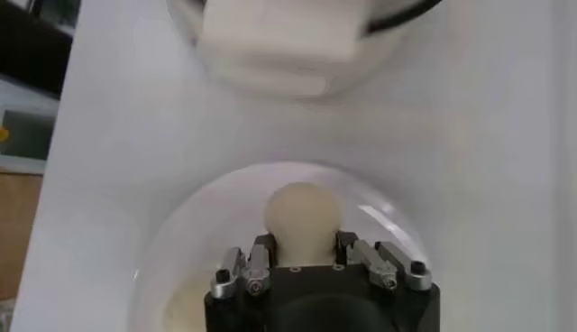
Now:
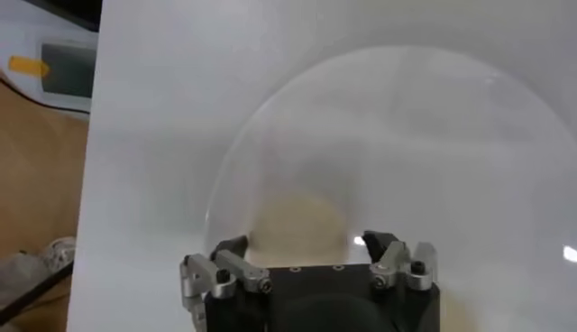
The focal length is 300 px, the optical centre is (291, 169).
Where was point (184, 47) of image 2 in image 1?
[116, 156]
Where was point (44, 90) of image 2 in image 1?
[3, 153]
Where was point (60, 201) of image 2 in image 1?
[5, 262]
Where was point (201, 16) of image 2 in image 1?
[130, 133]
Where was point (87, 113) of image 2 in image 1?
[44, 174]
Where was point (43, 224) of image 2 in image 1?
out of view
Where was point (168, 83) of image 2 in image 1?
[101, 184]
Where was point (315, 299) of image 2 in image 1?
on the gripper
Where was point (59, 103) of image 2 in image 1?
[16, 165]
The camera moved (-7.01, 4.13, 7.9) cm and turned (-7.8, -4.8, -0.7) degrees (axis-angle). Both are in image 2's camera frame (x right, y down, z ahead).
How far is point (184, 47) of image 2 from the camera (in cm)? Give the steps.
Same point in image 1: (116, 156)
Lens distortion: small
Without the rotation = (116, 156) rotated by (7.8, 4.8, 0.7) degrees = (146, 114)
Shift in y = 114 - 47 = 67 px
Pixels from centre = 114 - 169 = -55 px
Depth = (focal length * move down - pixels from centre * move ahead) / shift = (300 * 4.13 - (-55) * 7.9) / 67 = (1239 - (-434.5)) / 67 = 1673.5 / 67 = 25.0 cm
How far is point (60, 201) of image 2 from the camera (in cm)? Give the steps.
Same point in image 1: (5, 262)
Lens distortion: small
Without the rotation = (5, 262) rotated by (7.8, 4.8, 0.7) degrees = (56, 211)
Shift in y = 211 - 201 = 10 px
Pixels from centre = 211 - 169 = 42 px
Depth = (focal length * move down - pixels from centre * move ahead) / shift = (300 * 4.13 - 42 * 7.9) / 10 = (1239 - 331.8) / 10 = 907.2 / 10 = 90.7 cm
